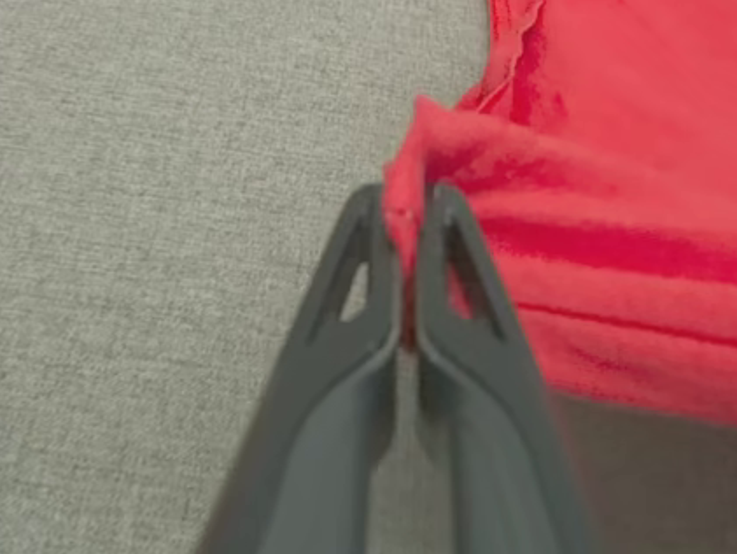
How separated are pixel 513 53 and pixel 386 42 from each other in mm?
40

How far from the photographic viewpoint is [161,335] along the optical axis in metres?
0.19

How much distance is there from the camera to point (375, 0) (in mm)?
272

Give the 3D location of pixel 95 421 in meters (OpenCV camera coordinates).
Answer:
(-0.055, 0.029, 0.177)

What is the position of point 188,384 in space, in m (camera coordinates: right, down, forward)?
(-0.038, 0.022, 0.184)

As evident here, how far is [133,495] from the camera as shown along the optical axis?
0.559 ft

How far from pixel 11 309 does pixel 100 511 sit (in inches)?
1.98

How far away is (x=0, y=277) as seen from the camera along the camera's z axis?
0.19 m

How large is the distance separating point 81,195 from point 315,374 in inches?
5.84

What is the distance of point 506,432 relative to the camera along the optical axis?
0.238 feet

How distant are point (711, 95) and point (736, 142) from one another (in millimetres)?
22

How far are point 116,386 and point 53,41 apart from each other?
4.47 inches

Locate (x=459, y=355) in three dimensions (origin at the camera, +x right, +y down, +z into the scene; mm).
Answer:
(8, 7, 79)

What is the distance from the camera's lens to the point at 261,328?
0.633ft

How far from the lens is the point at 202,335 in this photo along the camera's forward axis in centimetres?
19.1

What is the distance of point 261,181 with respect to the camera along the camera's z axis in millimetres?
218

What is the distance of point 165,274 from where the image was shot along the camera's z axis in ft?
0.65

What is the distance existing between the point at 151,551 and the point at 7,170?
10.1 cm
